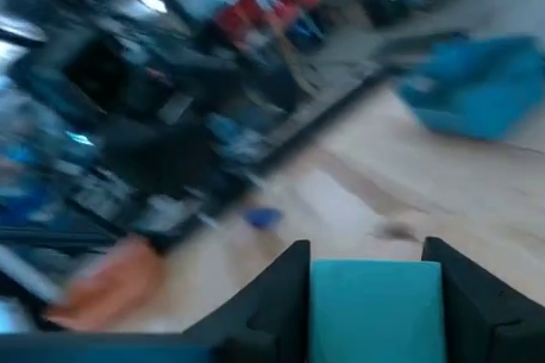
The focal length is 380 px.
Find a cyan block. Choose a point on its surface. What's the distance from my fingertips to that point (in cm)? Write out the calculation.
Where the fingertips would meet: pixel (354, 256), depth ≈ 10.9 cm
Cyan block: pixel (376, 310), depth ≈ 8.0 cm
Forward = object depth - fingertip depth = 8.0 - 10.9 = -2.9 cm
Right of the fingertips ≈ 0.2 cm
Down from the fingertips ≈ 0.6 cm
Straight-line distance = √(forward² + right² + down²) = √((-2.9)² + 0.2² + 0.6²) = 3.0 cm
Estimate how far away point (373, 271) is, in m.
0.083
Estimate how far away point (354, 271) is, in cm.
8.4
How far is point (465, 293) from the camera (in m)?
0.071
